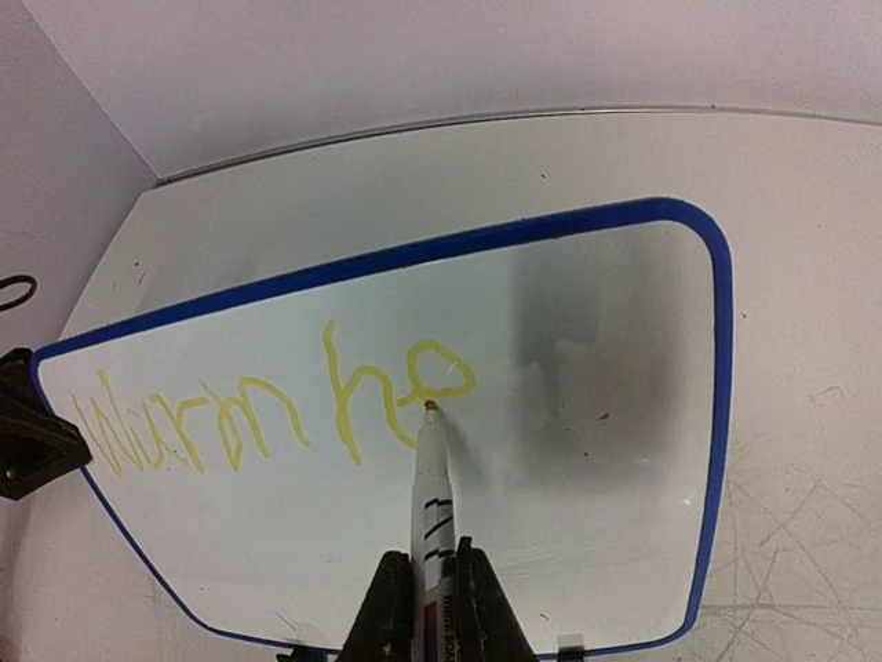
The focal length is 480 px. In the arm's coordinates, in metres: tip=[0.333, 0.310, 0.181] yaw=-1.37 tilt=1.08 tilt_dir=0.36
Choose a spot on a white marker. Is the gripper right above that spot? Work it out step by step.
White marker: pixel (429, 483)
Spot straight below the gripper: (509, 587)
Error right in the picture ≈ -0.005 m
Error up in the picture ≈ 0.022 m
Picture right, in the arm's axes = (cos(yaw), sin(yaw)) = (cos(-1.37), sin(-1.37)) = (0.199, -0.980)
Picture up, in the arm's axes = (-sin(yaw), cos(yaw)) = (0.980, 0.199)
Move = error right × picture right + error up × picture up = -0.005 × (0.199, -0.980) + 0.022 × (0.980, 0.199) = (0.021, 0.009) m
New position = tip + move = (0.333, 0.310) + (0.021, 0.009) = (0.354, 0.319) m
Distance to move = √(0.021² + 0.009²) = 0.023 m
Lined up (within 0.02 m)? 0.023 ≥ 0.02, so no
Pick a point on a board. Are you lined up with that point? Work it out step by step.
Board: pixel (607, 455)
Spot straight below the gripper: (509, 587)
Error right in the picture ≈ 0.042 m
Error up in the picture ≈ 0.036 m
Picture right, in the arm's axes = (cos(yaw), sin(yaw)) = (cos(-1.37), sin(-1.37)) = (0.199, -0.980)
Picture up, in the arm's axes = (-sin(yaw), cos(yaw)) = (0.980, 0.199)
Move = error right × picture right + error up × picture up = 0.042 × (0.199, -0.980) + 0.036 × (0.980, 0.199) = (0.044, -0.034) m
New position = tip + move = (0.333, 0.310) + (0.044, -0.034) = (0.377, 0.276) m
Distance to move = √(0.044² + (-0.034)²) = 0.056 m
Lined up (within 0.02 m)? 0.056 ≥ 0.02, so no
